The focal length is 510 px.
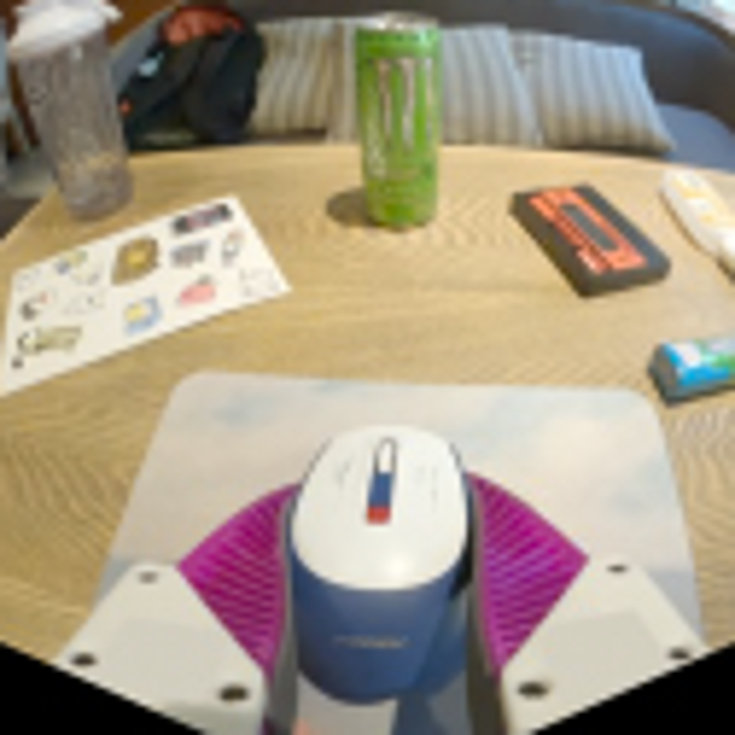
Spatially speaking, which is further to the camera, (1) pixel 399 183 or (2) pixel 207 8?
(2) pixel 207 8

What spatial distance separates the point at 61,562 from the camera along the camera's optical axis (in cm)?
20.4

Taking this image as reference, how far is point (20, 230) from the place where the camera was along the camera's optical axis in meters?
0.43

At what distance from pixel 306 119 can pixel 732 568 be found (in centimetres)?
115.1

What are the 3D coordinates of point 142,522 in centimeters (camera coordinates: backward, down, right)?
(-22.1, 7.8, -10.6)

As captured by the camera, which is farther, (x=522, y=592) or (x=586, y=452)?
(x=586, y=452)

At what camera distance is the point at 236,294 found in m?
0.33

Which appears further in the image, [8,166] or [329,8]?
[8,166]

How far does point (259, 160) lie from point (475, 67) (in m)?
0.80

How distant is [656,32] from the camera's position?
102.3 cm

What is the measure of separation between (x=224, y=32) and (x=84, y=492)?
1401 mm

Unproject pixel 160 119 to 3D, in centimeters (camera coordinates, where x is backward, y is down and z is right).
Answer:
(-102.4, -56.5, -49.2)

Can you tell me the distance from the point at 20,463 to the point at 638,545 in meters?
0.32

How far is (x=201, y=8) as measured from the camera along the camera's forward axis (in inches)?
46.86

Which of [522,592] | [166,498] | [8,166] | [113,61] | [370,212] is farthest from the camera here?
[8,166]

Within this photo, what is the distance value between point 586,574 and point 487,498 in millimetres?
44

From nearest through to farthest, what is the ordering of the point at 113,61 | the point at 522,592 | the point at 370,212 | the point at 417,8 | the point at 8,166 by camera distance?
the point at 522,592 → the point at 370,212 → the point at 113,61 → the point at 417,8 → the point at 8,166

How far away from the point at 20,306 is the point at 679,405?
0.47m

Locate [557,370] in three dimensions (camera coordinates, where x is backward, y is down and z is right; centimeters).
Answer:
(-27.7, 0.4, 10.7)

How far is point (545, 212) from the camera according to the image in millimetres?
363

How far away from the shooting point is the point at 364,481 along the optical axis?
13.4 centimetres

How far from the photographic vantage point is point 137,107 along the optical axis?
102.1cm

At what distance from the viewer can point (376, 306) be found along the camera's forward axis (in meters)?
0.32
